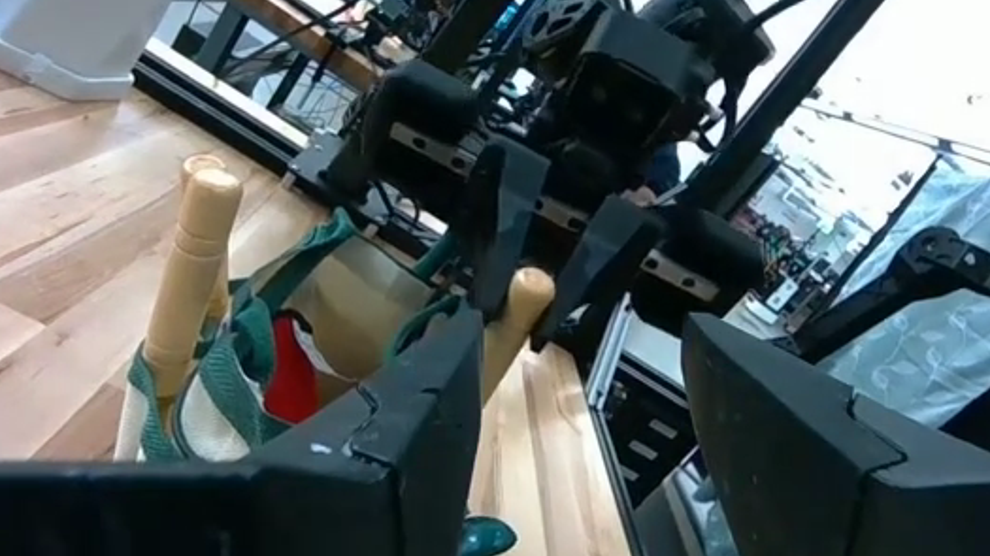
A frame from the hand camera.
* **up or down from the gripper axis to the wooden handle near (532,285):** down
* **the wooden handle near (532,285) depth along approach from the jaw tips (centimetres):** 11
